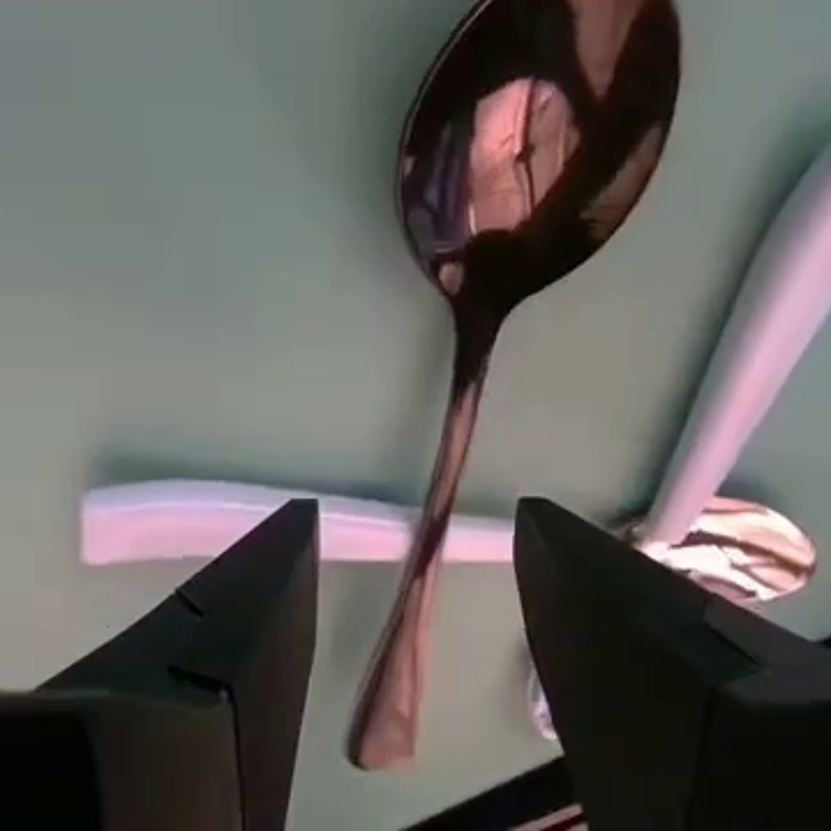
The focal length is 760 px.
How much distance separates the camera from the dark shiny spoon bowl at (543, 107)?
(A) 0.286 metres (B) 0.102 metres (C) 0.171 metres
(B) 0.102 metres
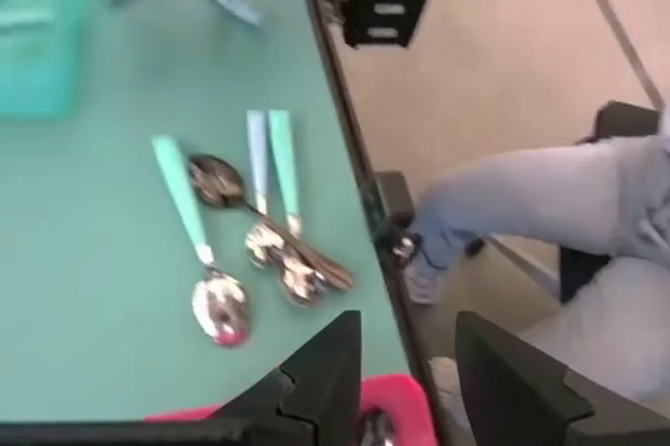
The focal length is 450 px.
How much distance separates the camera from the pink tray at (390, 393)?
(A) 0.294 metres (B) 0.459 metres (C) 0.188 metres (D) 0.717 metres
(A) 0.294 metres
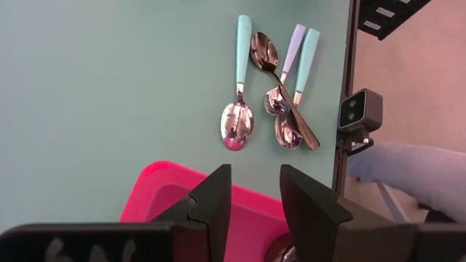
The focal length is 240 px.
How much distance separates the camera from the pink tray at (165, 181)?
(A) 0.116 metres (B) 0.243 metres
(B) 0.243 metres
